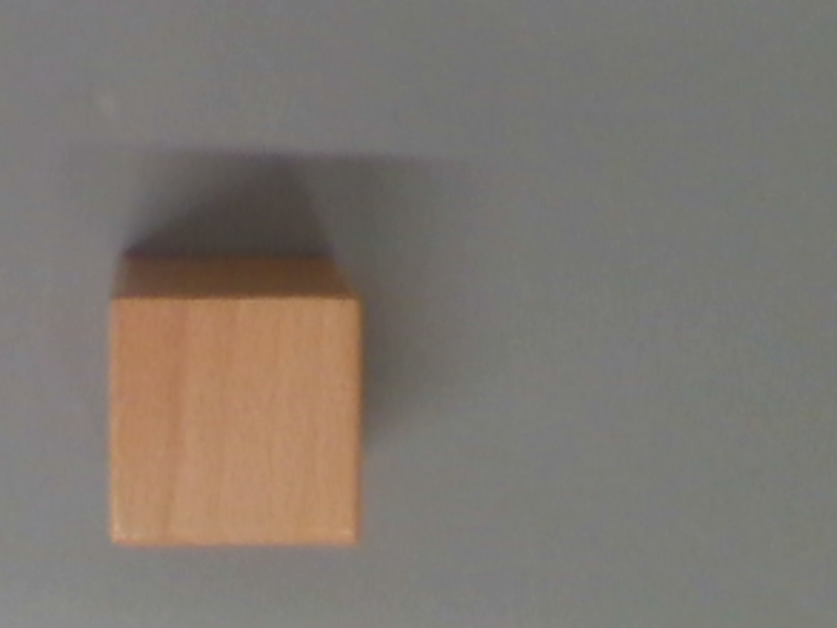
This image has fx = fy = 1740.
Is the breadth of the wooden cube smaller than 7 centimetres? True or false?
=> true
